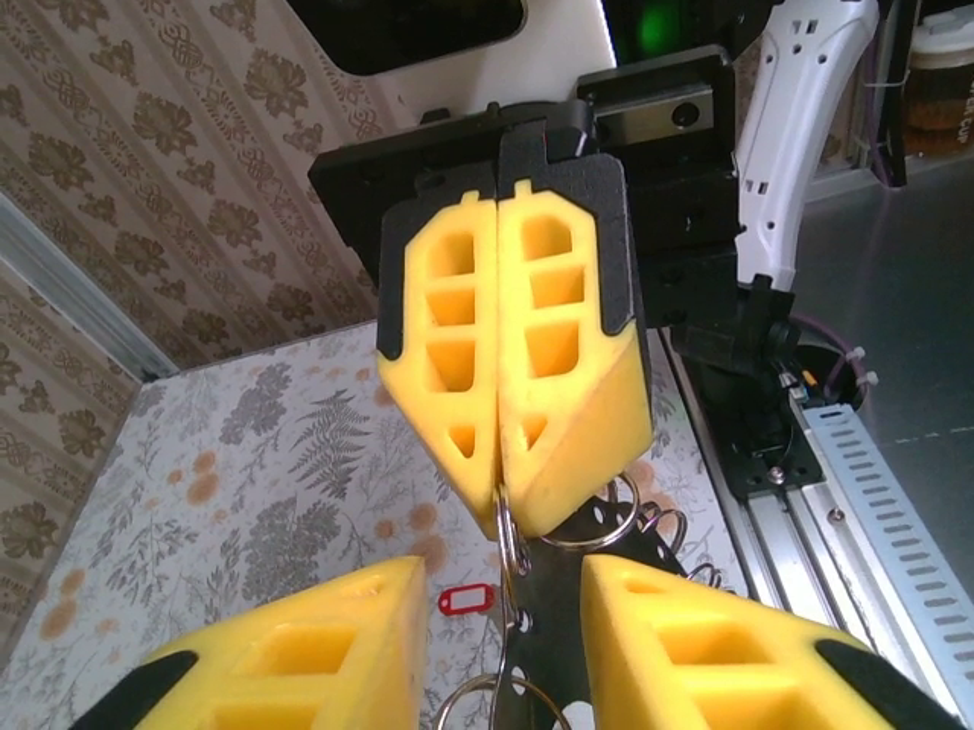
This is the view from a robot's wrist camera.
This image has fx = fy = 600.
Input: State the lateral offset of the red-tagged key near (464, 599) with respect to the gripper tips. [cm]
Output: Left: 2.6 centimeters.
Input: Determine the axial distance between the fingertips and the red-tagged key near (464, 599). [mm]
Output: 288 millimeters.
